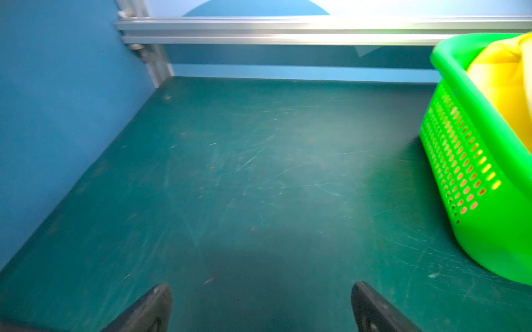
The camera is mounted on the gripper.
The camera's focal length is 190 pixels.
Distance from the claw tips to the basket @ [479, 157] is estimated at 0.20 meters.
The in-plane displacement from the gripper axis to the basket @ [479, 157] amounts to 0.18 meters right and 0.03 meters up.
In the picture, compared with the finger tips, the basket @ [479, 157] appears higher.
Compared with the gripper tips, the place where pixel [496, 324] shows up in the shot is lower.
